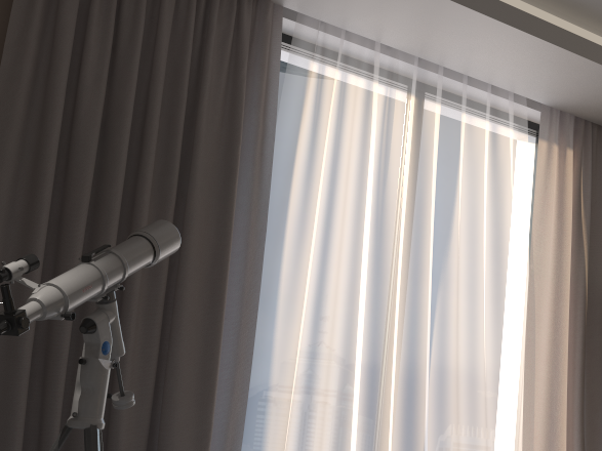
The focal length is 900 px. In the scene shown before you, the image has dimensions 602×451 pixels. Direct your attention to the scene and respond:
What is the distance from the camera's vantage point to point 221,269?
3467mm

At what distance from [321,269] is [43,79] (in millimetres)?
1293

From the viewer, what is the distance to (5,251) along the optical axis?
10.6 ft

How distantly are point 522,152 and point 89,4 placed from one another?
215 cm

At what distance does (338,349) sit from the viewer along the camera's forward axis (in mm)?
3807

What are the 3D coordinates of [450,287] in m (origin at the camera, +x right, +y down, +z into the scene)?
(0.69, 0.28, 4.10)

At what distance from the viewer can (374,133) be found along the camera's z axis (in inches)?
157

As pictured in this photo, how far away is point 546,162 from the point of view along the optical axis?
4484 millimetres

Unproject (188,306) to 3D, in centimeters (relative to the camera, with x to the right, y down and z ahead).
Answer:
(-41, 30, 337)

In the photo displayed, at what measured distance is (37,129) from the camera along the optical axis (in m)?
3.34

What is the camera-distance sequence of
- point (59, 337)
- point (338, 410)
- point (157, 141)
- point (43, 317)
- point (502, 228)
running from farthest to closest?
point (502, 228) > point (338, 410) > point (157, 141) > point (59, 337) > point (43, 317)

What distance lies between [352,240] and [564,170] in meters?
1.33

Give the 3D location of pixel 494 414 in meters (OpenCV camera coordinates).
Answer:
(0.92, 0.90, 4.19)

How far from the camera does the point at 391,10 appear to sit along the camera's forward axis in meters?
3.75

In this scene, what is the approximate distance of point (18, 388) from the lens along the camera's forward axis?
10.1ft

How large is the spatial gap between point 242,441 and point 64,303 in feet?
3.99

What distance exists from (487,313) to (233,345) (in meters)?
1.39

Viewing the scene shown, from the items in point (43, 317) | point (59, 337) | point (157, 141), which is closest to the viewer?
point (43, 317)

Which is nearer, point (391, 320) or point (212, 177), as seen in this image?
point (212, 177)

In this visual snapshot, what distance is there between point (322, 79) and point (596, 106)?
4.85 ft

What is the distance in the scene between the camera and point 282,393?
3620 millimetres

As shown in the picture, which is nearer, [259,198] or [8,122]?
[8,122]
